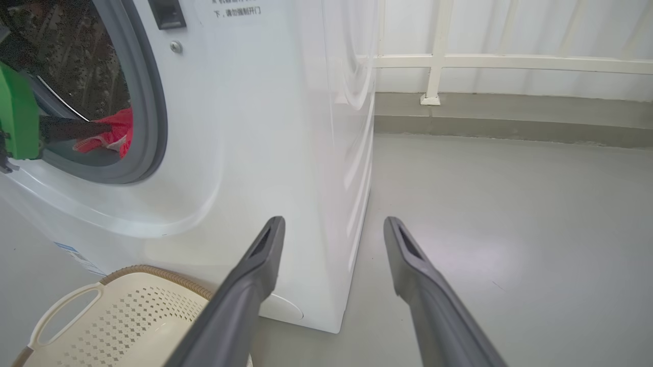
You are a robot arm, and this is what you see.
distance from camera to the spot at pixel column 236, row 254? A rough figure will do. 30 centimetres
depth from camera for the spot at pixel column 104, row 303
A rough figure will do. 39 centimetres
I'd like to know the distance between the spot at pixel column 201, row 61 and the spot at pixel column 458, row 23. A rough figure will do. 94 centimetres
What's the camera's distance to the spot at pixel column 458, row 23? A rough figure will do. 80 centimetres
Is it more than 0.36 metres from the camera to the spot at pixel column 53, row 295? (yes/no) yes
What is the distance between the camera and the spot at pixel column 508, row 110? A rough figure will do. 83 centimetres
